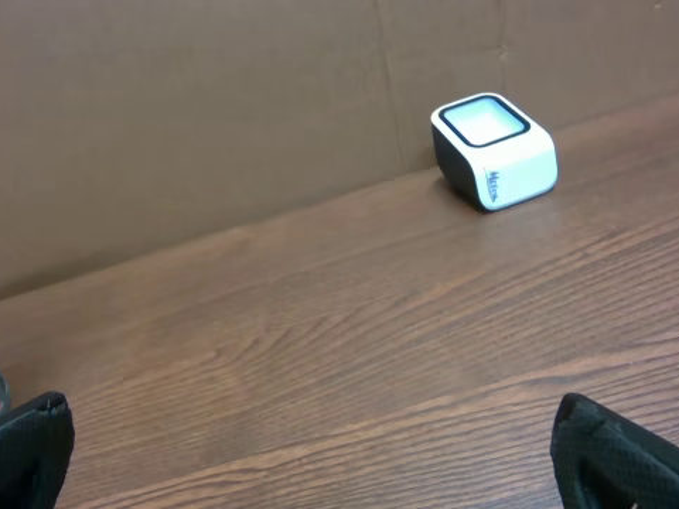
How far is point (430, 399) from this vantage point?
1.001ft

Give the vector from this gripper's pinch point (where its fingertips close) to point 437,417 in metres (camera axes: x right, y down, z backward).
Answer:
(0.069, 0.068, -0.197)

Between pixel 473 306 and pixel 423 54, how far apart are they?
35.3cm

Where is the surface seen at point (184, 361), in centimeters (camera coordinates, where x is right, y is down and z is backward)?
(-13.8, 9.5, -40.0)

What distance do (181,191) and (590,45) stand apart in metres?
0.56

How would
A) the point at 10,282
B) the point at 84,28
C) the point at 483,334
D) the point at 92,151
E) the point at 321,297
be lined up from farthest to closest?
the point at 10,282
the point at 92,151
the point at 84,28
the point at 321,297
the point at 483,334

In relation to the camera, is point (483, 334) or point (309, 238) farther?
point (309, 238)

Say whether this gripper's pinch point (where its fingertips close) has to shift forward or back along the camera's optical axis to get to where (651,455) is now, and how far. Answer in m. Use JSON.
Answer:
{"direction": "back", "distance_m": 0.024}

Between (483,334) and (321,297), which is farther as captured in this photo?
(321,297)

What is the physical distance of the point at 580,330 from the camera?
327mm

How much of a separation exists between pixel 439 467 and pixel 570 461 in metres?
0.19

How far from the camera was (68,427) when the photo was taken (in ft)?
0.29

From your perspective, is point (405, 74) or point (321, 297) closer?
point (321, 297)

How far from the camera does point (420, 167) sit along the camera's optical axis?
644 millimetres

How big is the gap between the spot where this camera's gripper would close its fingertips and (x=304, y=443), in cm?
22.0

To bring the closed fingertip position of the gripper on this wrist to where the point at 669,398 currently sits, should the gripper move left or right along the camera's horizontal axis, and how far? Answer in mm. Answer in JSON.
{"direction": "right", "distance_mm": 193}

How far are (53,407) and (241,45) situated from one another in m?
0.54

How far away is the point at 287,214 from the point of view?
619 millimetres

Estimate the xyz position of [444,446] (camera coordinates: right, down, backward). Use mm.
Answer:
(61, 113, -274)

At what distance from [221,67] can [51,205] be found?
0.976ft

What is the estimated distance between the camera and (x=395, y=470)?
268 mm

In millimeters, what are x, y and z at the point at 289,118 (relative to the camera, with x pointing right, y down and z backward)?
(-65, -175, -587)

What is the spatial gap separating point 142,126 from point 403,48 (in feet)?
1.12

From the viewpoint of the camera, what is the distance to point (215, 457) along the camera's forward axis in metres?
0.30

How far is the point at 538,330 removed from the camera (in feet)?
1.10

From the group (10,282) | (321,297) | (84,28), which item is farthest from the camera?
(10,282)

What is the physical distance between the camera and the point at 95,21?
505 mm
